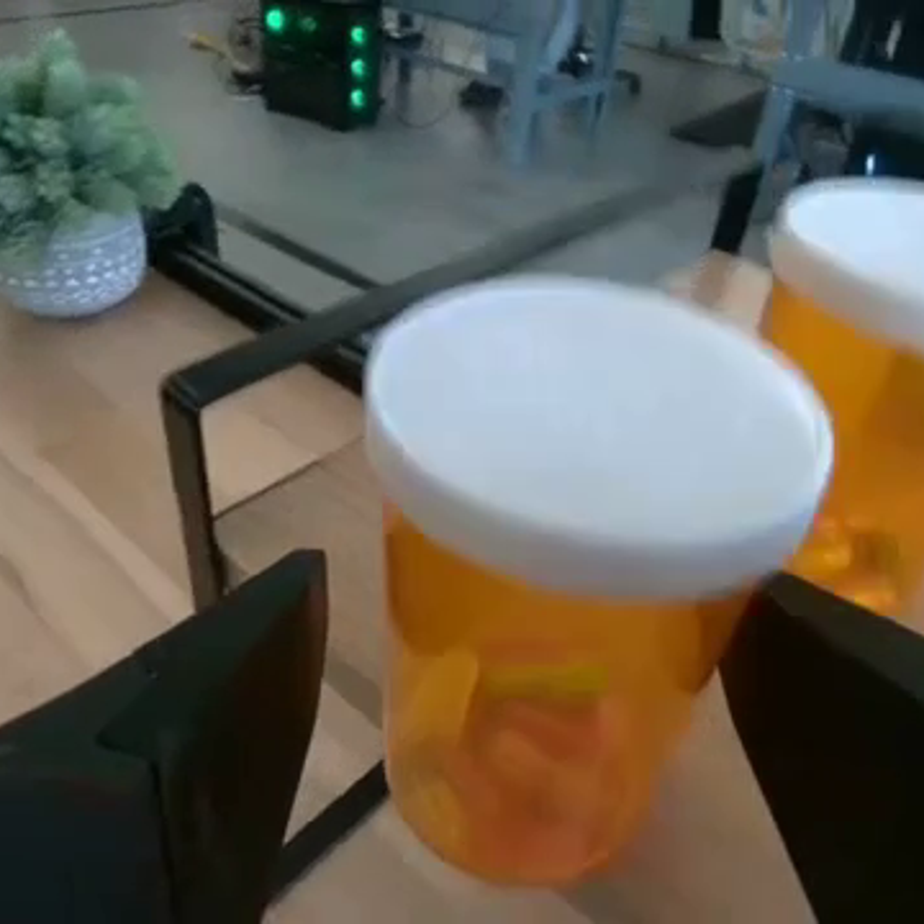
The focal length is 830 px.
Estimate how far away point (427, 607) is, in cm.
9.0
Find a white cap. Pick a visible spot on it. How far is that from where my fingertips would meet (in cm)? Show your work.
Where the fingertips would meet: at (522, 598), depth ≈ 10.9 cm
White cap: at (601, 432), depth ≈ 8.2 cm
Ahead = object depth - fingertip depth = 8.2 - 10.9 = -2.7 cm
Right of the fingertips ≈ 0.5 cm
Down from the fingertips ≈ -2.1 cm
Total distance = sqrt(ahead^2 + right^2 + down^2) = sqrt((-2.7)^2 + 0.5^2 + (-2.1)^2) = 3.5 cm
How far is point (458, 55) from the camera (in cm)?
348.7
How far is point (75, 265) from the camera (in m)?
0.454
